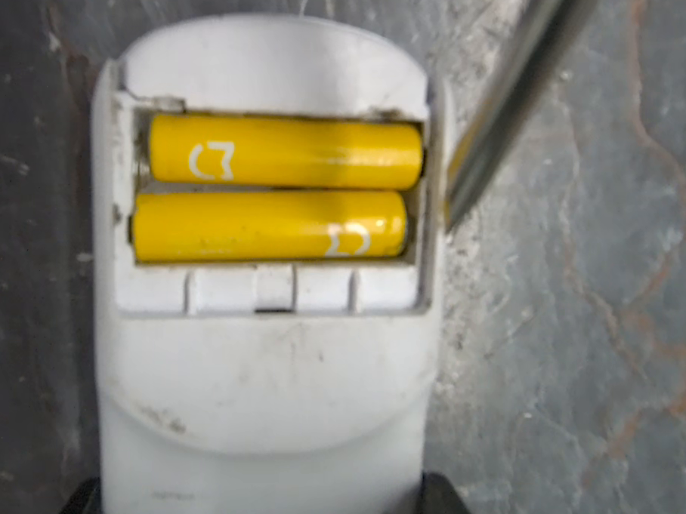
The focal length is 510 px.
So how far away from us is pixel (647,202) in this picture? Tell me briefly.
It's 108 millimetres away.

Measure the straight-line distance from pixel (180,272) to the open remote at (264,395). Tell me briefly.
~22 millimetres

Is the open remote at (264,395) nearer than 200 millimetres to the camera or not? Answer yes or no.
yes

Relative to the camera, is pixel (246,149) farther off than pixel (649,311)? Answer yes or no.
no

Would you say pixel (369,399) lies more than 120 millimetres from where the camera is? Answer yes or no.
no

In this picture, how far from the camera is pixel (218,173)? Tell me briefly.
Looks like 74 millimetres.

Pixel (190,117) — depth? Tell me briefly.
I'd say 72 millimetres.

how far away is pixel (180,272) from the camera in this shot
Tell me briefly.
Approximately 74 millimetres.

